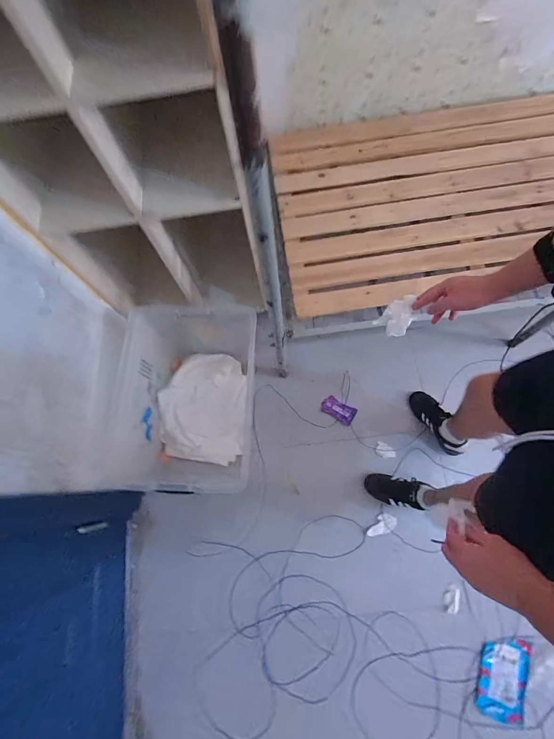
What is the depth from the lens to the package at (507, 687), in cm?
109.6
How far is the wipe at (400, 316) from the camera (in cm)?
70.6
